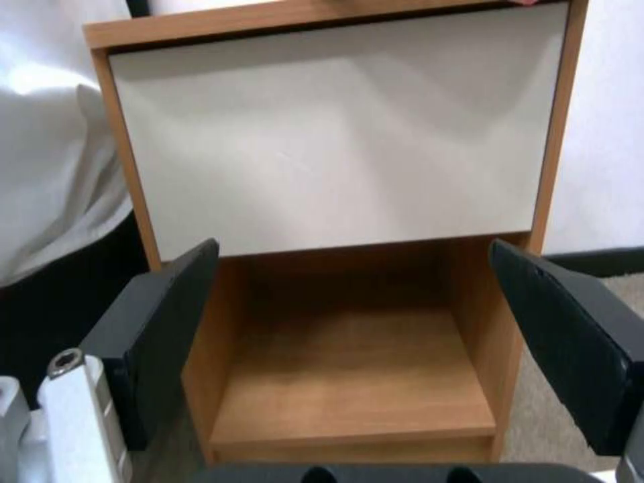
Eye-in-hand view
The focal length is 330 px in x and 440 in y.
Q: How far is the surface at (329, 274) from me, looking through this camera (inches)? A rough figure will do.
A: I'd estimate 25 inches.
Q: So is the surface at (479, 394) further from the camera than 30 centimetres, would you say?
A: yes
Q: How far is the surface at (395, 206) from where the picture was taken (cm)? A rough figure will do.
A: Around 29 centimetres.
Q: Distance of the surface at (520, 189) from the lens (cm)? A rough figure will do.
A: About 28 centimetres from the camera.
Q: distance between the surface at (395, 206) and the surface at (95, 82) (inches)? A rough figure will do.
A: That's roughly 13 inches.
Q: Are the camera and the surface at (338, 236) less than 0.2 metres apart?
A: no
